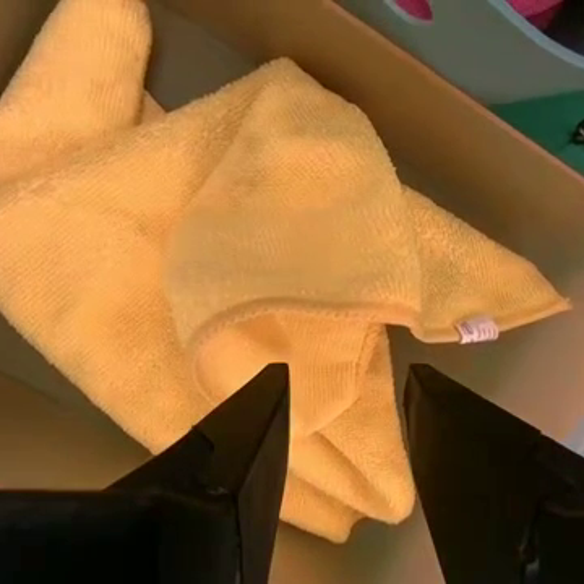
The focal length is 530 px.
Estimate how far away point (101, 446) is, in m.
0.22
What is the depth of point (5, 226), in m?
0.19
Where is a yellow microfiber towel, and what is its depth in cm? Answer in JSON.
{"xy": [198, 242], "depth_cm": 17.8}
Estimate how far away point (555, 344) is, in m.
0.22
